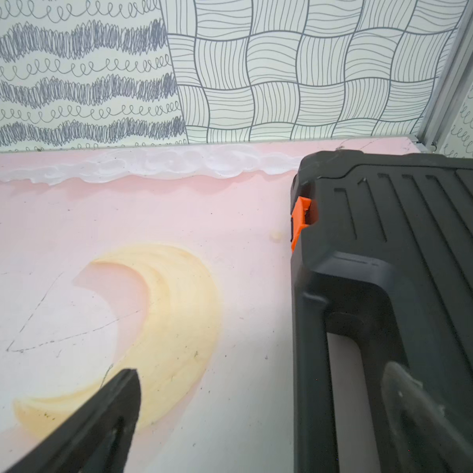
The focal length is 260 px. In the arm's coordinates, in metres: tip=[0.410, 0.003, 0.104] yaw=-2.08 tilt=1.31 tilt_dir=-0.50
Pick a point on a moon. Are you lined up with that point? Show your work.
Moon: pixel (169, 352)
Where the gripper would land, going straight down: (261, 445)
Gap right in the picture ≈ -0.066 m
Gap up in the picture ≈ 0.051 m
Picture right, in the arm's axes = (cos(yaw), sin(yaw)) = (cos(-2.08), sin(-2.08)) = (-0.487, -0.873)
Picture up, in the arm's axes = (-sin(yaw), cos(yaw)) = (0.873, -0.487)
Move = gap right × picture right + gap up × picture up = -0.066 × (-0.487, -0.873) + 0.051 × (0.873, -0.487) = (0.077, 0.033) m
New position = tip + move = (0.410, 0.003) + (0.077, 0.033) = (0.487, 0.036) m
Length of the move = √(0.077² + 0.033²) = 0.084 m
Lined up (within 0.02 m)? 0.084 ≥ 0.02, so no
